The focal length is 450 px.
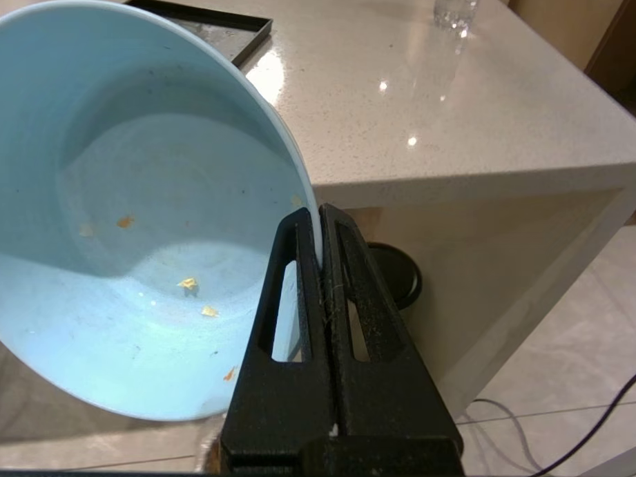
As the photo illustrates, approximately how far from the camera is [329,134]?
1.667 ft

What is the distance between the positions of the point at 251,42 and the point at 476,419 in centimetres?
103.7

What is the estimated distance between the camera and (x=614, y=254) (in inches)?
62.28

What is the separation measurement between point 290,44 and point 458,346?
0.68 metres

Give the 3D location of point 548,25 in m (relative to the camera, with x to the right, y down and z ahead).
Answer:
(1.190, -1.107, 2.407)

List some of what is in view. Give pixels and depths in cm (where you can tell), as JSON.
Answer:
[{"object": "cable", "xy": [601, 424]}, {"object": "dish", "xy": [112, 210], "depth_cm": 17.8}]

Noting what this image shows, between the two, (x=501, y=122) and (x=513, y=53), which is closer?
(x=501, y=122)

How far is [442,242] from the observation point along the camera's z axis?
994 mm

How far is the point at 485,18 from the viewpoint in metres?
0.76

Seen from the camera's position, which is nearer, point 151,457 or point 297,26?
point 297,26

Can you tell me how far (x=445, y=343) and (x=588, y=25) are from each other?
6.323 feet

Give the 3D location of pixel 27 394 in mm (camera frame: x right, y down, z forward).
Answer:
(-752, 404, 1093)

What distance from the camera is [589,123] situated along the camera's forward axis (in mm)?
562

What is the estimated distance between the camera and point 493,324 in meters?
0.82

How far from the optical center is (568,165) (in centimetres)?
50.2

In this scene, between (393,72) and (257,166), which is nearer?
(257,166)

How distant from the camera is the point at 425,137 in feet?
1.70

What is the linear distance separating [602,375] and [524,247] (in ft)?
2.63
